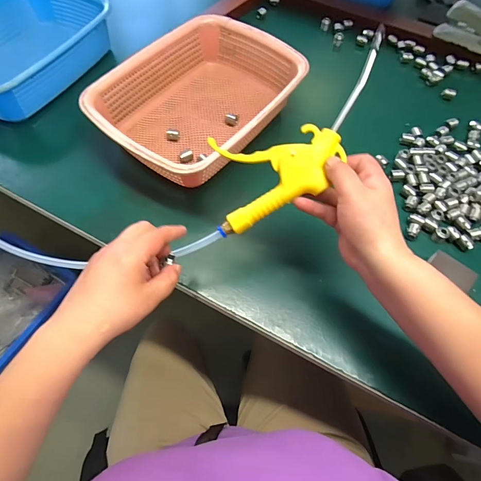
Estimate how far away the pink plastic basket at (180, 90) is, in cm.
50.2
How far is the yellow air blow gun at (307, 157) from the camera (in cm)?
33.5
